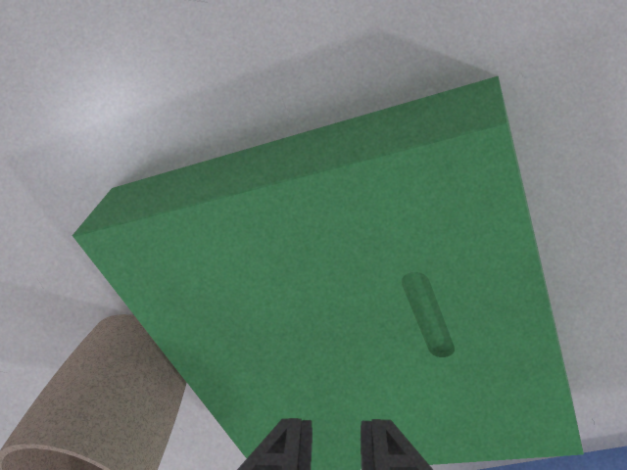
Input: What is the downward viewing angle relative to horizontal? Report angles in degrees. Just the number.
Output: 51
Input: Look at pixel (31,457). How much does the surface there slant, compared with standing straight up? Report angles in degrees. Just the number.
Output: 1
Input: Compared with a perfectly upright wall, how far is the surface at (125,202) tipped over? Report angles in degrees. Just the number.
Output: 0
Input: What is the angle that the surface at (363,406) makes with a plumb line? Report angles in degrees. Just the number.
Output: 90
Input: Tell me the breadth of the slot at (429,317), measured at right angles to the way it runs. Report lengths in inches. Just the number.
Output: 0.4
